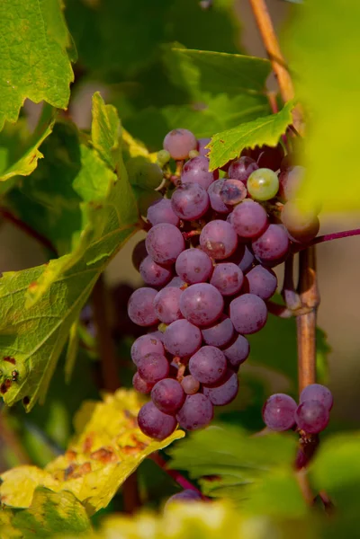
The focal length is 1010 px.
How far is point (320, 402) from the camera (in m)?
0.344
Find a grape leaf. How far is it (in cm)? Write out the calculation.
Location: (248, 136)
Edge pixels: (210, 156), (291, 115)
Size in the image = √((291 − 210)² + (156 − 115)²) = 91 px
True size ≈ 3.0 cm
Depth = focal length × true size / size in the image = 1010 × 3.0 / 91 = 33.3 cm
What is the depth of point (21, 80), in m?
0.374
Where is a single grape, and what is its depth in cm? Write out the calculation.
Location: (202, 304)
Edge pixels: (181, 296), (221, 312)
Size in the image = √((221 − 181)² + (312 − 296)²) = 43 px
True size ≈ 1.5 cm
Depth = focal length × true size / size in the image = 1010 × 1.5 / 43 = 35.2 cm
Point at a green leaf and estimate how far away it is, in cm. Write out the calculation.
Location: (223, 72)
Edge pixels: (178, 63), (265, 80)
Size in the image = √((265 − 178)² + (80 − 63)²) = 89 px
True size ≈ 3.7 cm
Depth = focal length × true size / size in the image = 1010 × 3.7 / 89 = 42.0 cm
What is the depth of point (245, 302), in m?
0.343
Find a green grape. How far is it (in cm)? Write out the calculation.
Location: (263, 184)
Edge pixels: (251, 196), (274, 172)
Size in the image = √((274 − 251)² + (196 − 172)²) = 33 px
True size ≈ 1.1 cm
Depth = focal length × true size / size in the image = 1010 × 1.1 / 33 = 33.7 cm
